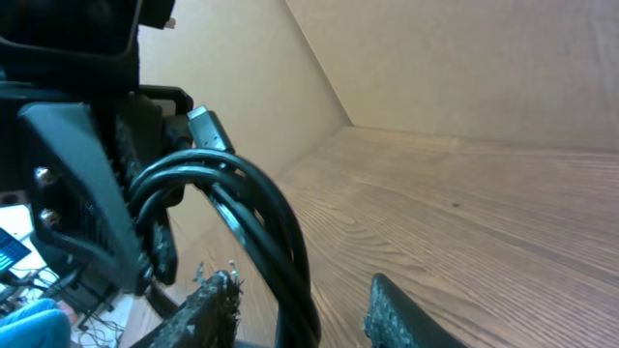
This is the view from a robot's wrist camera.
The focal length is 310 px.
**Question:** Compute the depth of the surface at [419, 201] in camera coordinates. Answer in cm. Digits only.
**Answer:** 50.9

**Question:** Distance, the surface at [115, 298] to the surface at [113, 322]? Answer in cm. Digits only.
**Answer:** 38.3

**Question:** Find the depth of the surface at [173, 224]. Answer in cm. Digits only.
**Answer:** 91.7

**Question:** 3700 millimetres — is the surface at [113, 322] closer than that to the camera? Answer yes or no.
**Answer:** Yes.

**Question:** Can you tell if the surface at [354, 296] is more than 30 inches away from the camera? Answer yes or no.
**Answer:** No.

